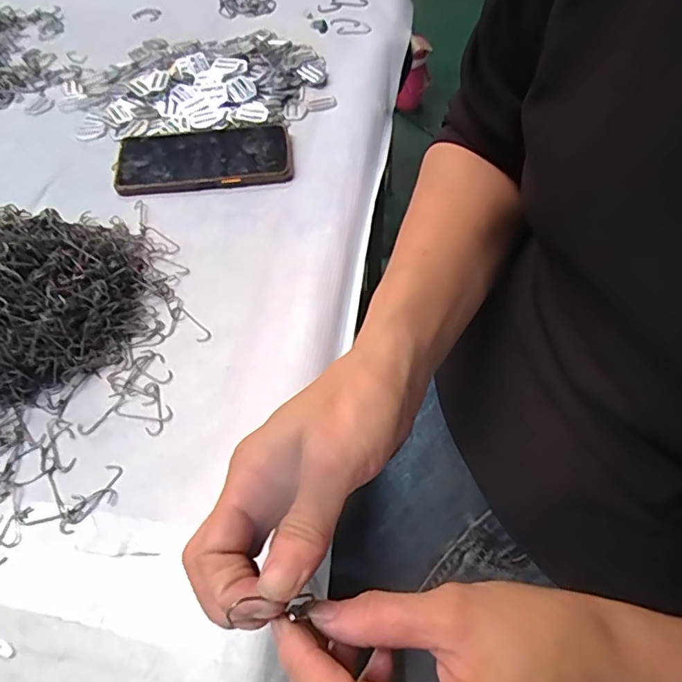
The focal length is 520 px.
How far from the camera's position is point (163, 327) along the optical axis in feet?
1.368

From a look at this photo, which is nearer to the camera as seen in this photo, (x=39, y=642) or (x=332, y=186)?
(x=39, y=642)

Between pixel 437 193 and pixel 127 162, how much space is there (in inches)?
13.18

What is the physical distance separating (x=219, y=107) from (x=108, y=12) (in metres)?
0.309

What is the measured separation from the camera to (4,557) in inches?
12.59

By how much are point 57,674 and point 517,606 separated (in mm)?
256

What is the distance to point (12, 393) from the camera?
374 mm

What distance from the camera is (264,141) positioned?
0.533 m

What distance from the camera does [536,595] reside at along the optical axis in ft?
0.632

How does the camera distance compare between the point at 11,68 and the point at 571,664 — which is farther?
the point at 11,68

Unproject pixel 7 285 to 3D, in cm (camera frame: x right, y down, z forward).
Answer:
(-23.0, -3.9, 36.4)

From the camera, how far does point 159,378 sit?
391mm

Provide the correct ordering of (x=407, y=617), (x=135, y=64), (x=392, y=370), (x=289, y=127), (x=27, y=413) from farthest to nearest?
(x=135, y=64), (x=289, y=127), (x=27, y=413), (x=392, y=370), (x=407, y=617)

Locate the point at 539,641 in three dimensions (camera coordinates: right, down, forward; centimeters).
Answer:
(6.6, 10.1, 17.4)

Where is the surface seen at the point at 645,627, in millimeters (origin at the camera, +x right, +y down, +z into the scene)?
(111, 104, 189)

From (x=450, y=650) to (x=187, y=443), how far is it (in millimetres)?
233

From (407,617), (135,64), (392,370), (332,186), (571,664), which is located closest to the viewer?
(571,664)

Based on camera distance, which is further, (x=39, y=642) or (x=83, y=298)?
(x=83, y=298)

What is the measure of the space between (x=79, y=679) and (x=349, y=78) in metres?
0.607

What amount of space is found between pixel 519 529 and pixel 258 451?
190 mm

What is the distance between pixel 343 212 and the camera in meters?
0.485

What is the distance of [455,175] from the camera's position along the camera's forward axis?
0.319m

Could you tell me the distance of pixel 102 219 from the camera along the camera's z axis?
488mm
